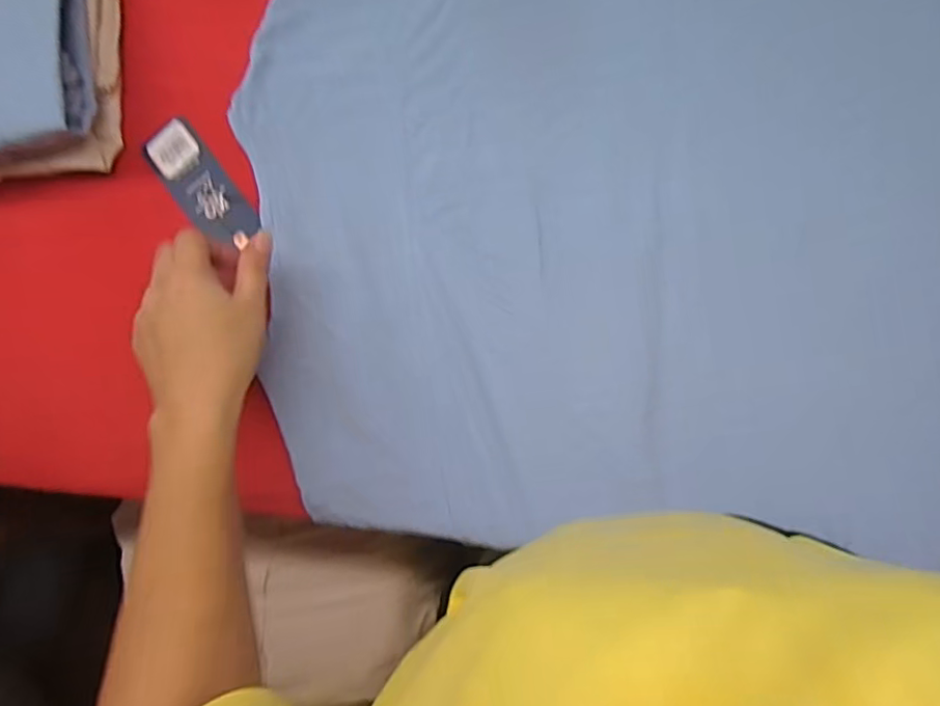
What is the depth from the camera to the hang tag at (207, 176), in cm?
45.5
